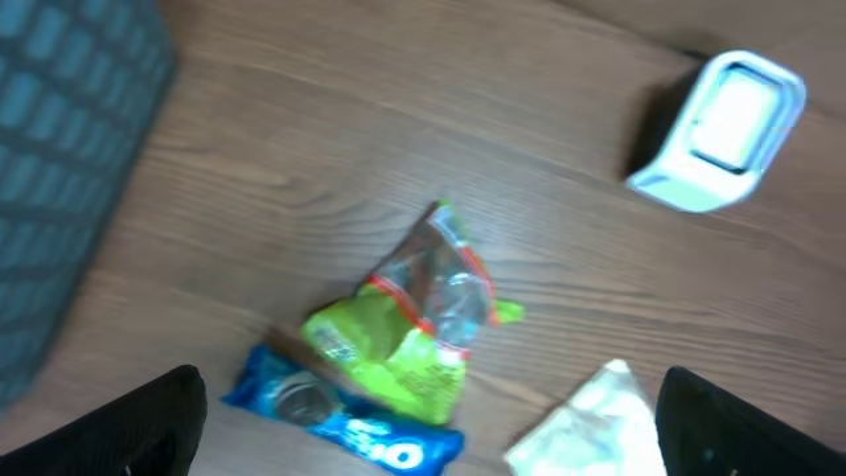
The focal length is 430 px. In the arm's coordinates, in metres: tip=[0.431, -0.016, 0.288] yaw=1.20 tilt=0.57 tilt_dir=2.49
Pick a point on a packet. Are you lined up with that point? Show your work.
Packet: pixel (280, 390)
Going straight down, the gripper lands at: (368, 307)
Offset right in the image ~ -0.067 m
Offset up in the image ~ -0.063 m
Image right, in the arm's axes = (cos(yaw), sin(yaw)) = (cos(1.20), sin(1.20)) = (0.362, 0.932)
Image up, in the arm's axes = (-sin(yaw), cos(yaw)) = (-0.932, 0.362)
Move = offset right * image right + offset up * image up = -0.067 * (0.362, 0.932) + (-0.063) * (-0.932, 0.362) = (0.034, -0.085) m
Goal = tip + move = (0.431, -0.016) + (0.034, -0.085) = (0.465, -0.101) m
Length of the move = sqrt(0.034**2 + (-0.085)**2) = 0.092 m
Lined up (within 0.02 m)? 0.092 >= 0.02, so no
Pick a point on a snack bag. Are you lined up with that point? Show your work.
Snack bag: pixel (394, 332)
Going straight down, the gripper lands at: (368, 307)
Offset right in the image ~ 0.021 m
Offset up in the image ~ -0.020 m
Image right, in the arm's axes = (cos(yaw), sin(yaw)) = (cos(1.20), sin(1.20)) = (0.362, 0.932)
Image up, in the arm's axes = (-sin(yaw), cos(yaw)) = (-0.932, 0.362)
Move = offset right * image right + offset up * image up = 0.021 * (0.362, 0.932) + (-0.020) * (-0.932, 0.362) = (0.026, 0.012) m
Goal = tip + move = (0.431, -0.016) + (0.026, 0.012) = (0.457, -0.004) m
Length of the move = sqrt(0.026**2 + 0.012**2) = 0.029 m
Lined up (within 0.02 m)? 0.029 >= 0.02, so no
